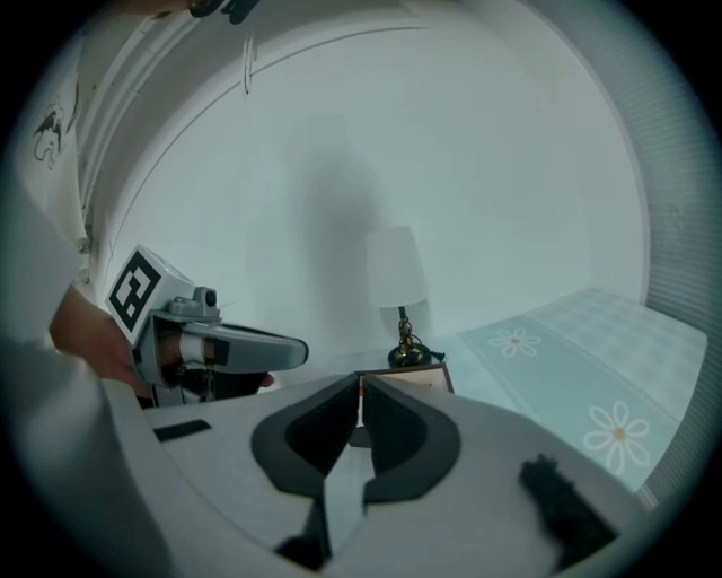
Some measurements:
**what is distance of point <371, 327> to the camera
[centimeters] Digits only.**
56.7

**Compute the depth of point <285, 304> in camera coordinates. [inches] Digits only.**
23.2

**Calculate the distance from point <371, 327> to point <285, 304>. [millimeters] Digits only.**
320

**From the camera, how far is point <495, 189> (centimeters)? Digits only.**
43.1

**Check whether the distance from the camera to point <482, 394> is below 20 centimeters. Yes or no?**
No.

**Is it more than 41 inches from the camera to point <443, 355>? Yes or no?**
No.

